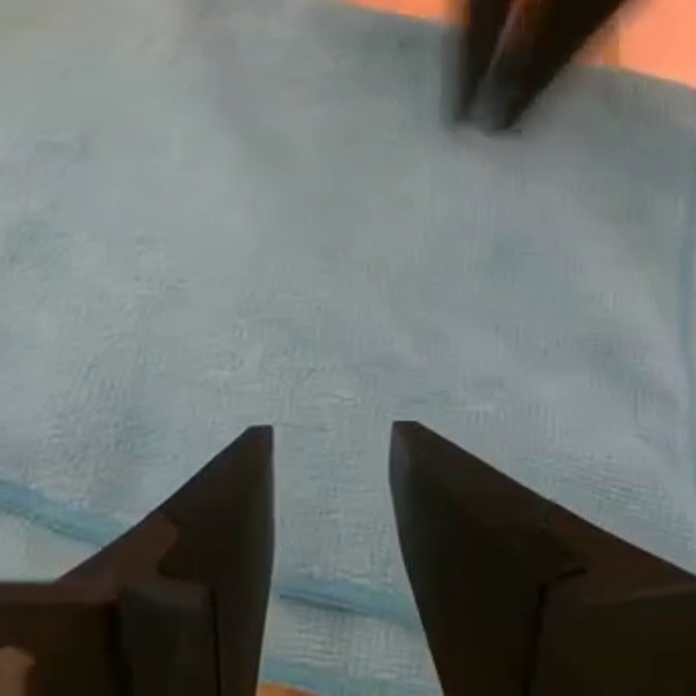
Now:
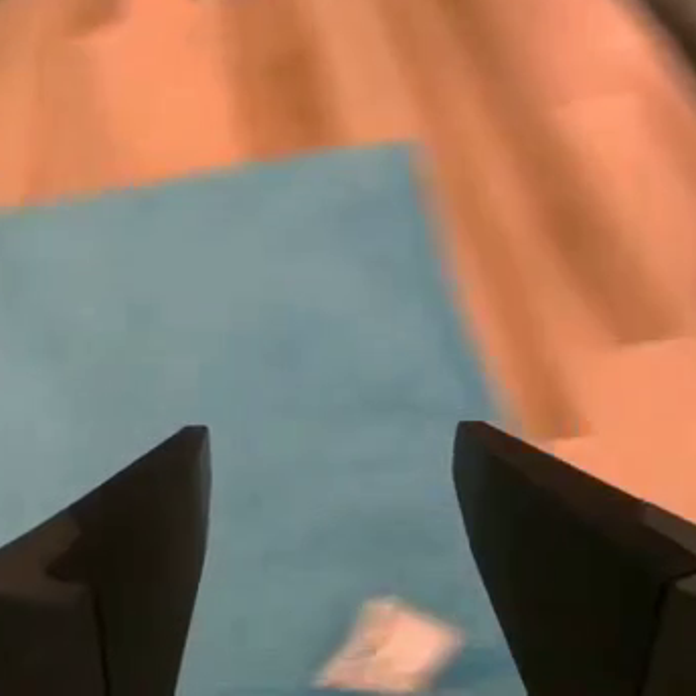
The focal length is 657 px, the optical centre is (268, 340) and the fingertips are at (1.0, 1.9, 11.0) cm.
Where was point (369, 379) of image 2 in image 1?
[585, 326]
